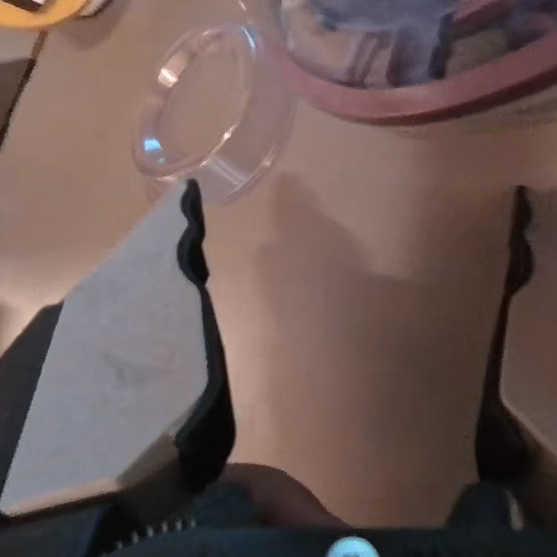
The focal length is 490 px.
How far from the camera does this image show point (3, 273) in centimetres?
37.9

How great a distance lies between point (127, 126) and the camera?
31.8cm

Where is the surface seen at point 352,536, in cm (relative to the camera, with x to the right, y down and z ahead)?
(0.9, 2.7, 5.6)

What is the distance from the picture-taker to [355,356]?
0.569 ft

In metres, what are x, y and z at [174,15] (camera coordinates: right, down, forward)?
(-0.064, -0.169, 0.313)

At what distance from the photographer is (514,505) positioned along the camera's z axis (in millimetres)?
74

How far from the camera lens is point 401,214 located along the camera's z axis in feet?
0.562

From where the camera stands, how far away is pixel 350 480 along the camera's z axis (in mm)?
165

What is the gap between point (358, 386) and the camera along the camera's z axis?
17.0 cm

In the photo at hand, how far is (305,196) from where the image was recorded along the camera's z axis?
20.5 centimetres

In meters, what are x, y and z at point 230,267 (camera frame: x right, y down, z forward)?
(-0.019, -0.006, 0.227)

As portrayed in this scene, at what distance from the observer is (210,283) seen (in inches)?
9.17
